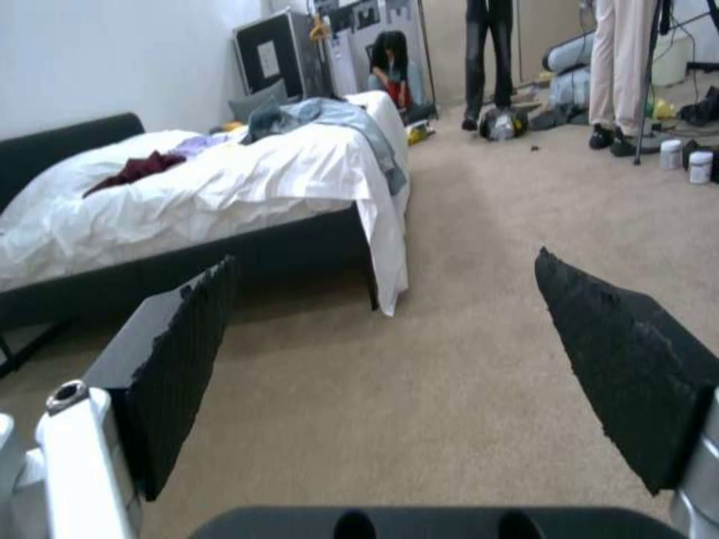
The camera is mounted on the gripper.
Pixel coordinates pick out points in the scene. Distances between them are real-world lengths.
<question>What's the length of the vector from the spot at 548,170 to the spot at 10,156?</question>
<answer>3.11 m</answer>
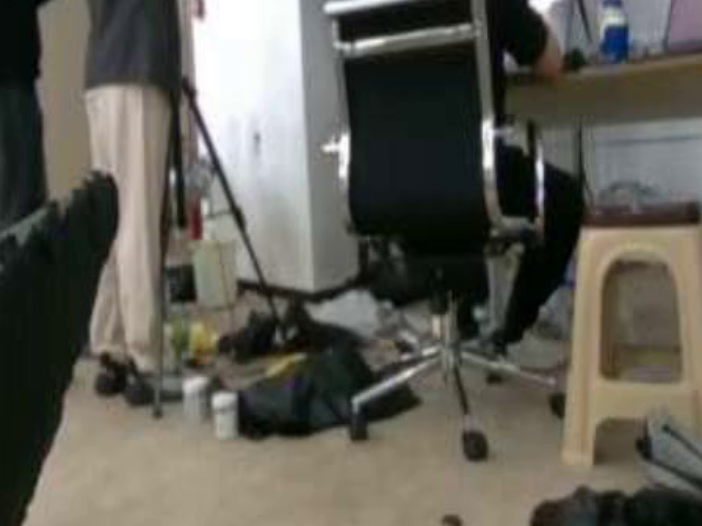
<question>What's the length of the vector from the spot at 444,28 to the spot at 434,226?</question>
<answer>0.40 m</answer>
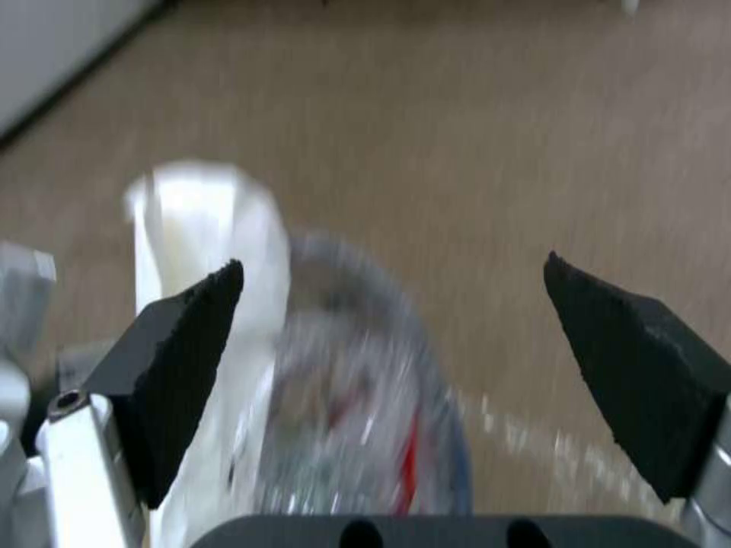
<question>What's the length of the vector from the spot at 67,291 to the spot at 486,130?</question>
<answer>1.10 m</answer>
